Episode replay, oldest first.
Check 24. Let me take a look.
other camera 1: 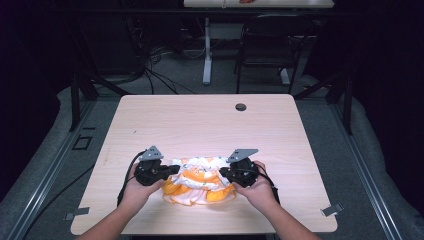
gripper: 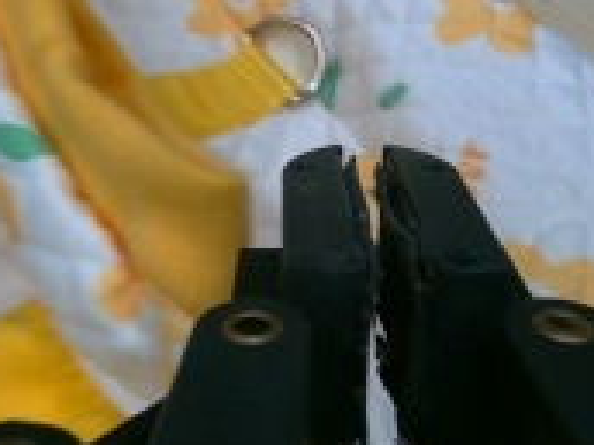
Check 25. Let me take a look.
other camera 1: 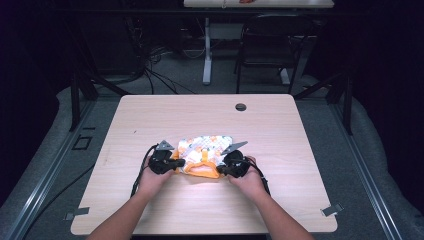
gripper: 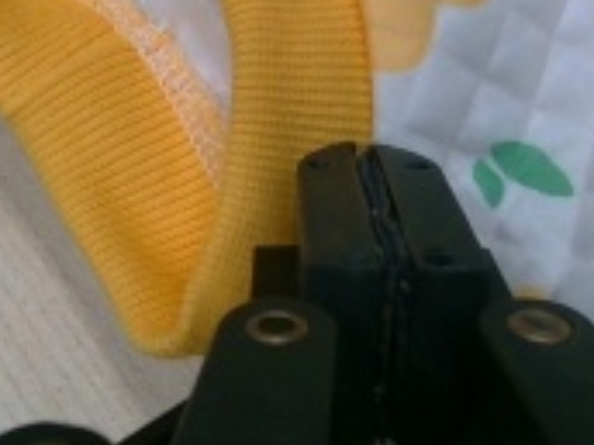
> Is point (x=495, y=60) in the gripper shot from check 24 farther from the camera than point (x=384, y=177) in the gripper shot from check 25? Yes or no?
Yes
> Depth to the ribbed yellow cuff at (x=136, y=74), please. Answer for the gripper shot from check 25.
~3.7 in
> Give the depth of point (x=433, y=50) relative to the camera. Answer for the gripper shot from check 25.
~3.8 in
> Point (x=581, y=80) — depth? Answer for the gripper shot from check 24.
~6.6 in
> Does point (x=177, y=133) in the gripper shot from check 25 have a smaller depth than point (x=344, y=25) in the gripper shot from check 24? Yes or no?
Yes
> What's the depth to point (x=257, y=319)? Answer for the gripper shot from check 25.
~2.7 in
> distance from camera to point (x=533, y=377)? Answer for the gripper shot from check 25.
~2.5 in
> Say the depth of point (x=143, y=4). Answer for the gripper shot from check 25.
~3.9 in
